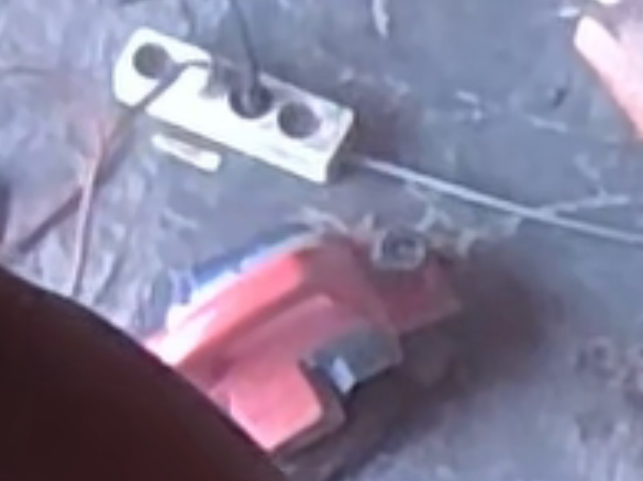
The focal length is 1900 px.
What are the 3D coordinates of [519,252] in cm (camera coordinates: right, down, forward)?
(15.9, 0.9, 152.3)

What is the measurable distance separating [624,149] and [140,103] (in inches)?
15.83

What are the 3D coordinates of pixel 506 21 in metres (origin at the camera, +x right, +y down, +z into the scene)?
(0.159, -0.188, 1.628)

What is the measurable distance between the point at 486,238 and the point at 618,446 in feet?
0.654

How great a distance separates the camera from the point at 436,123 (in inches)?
62.07

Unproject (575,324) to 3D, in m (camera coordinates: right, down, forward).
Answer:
(0.200, 0.066, 1.496)

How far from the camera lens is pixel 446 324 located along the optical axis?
1.496 metres

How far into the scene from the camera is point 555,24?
1618 millimetres

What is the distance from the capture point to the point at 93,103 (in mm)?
1583

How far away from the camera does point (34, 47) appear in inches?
63.41

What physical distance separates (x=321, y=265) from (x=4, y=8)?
1.355ft

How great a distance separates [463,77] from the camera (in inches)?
63.20

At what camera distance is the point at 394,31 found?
1631 millimetres

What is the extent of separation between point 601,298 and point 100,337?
1.046 meters

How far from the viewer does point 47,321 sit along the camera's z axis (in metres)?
0.487

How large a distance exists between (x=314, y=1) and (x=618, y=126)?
0.931ft

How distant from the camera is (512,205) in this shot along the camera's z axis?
154.3 cm
